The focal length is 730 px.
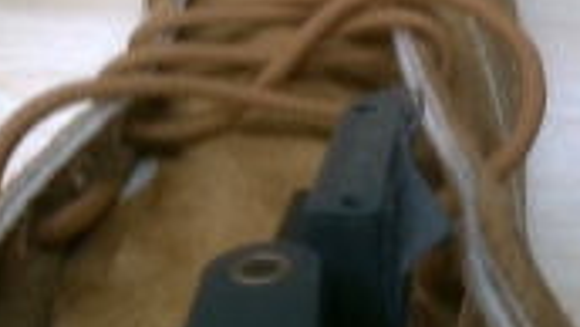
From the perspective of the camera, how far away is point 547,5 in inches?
9.45

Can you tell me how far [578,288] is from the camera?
0.22m

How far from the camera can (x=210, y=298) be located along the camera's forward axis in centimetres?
7.0

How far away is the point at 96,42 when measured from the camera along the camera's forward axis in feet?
0.90

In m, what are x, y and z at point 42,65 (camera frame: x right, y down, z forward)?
(-0.085, -0.035, 0.277)

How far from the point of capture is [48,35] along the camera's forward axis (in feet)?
0.91

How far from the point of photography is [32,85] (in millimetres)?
276

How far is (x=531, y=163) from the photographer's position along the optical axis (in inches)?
9.17

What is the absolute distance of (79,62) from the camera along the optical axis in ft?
0.90

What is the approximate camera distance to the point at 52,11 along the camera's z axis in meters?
0.28

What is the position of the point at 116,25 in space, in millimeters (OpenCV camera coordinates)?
(-60, -50, 274)
